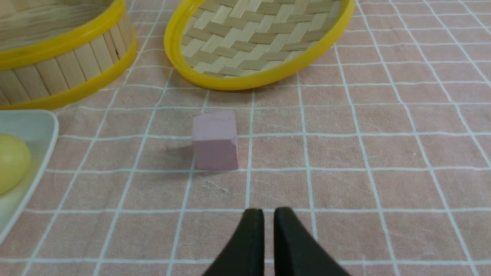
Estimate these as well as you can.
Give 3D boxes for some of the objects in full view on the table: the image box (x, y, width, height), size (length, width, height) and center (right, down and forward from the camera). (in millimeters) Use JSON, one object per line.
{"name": "pink cube", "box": [192, 111, 47, 60], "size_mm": [34, 34, 35], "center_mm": [-23, 5, 285]}

